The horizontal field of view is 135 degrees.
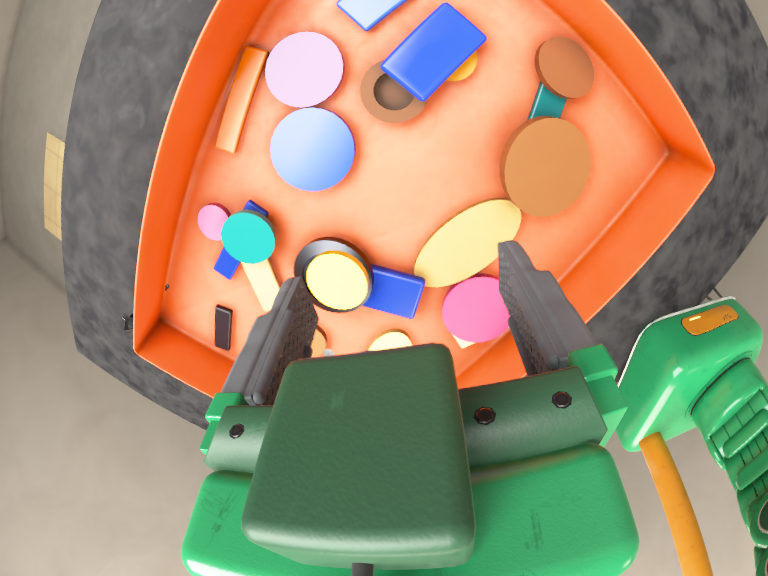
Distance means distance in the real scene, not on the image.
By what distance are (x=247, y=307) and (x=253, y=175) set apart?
0.195 meters

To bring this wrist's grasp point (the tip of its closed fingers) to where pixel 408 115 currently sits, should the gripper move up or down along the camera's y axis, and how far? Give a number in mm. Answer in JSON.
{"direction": "up", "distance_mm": 165}

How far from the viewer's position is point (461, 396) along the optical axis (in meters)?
0.069

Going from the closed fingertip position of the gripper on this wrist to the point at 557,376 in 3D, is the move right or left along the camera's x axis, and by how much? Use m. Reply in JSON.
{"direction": "right", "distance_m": 0.031}

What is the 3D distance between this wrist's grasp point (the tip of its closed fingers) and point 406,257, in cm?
23.2

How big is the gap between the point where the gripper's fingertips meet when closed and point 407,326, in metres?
0.294

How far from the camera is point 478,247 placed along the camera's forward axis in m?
0.365

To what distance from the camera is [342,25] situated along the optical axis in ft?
0.796

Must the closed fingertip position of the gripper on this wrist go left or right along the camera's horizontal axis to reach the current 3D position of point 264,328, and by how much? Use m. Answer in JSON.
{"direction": "left", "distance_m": 0.057}

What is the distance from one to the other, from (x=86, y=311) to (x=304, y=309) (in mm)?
675

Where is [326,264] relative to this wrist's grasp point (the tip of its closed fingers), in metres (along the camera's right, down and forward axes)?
(-0.073, -0.024, 0.201)

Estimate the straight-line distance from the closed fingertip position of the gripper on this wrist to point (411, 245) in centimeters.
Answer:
22.5

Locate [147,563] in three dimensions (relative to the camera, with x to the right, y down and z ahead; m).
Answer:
(-1.081, 1.259, 0.810)

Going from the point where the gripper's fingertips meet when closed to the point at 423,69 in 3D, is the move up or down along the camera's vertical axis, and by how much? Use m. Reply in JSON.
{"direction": "up", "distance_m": 0.195}

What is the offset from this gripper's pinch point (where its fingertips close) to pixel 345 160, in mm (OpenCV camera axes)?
(-48, -127, 154)

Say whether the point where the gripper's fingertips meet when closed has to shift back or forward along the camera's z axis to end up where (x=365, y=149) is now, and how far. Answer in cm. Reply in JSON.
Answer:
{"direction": "forward", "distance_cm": 15.9}

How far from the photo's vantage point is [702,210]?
0.314m

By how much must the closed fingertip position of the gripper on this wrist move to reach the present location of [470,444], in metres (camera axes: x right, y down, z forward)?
(0.009, 0.034, -0.099)

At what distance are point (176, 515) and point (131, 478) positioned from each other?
29.1 centimetres

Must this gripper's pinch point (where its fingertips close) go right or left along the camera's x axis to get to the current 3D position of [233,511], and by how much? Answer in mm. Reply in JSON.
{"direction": "left", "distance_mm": 41}
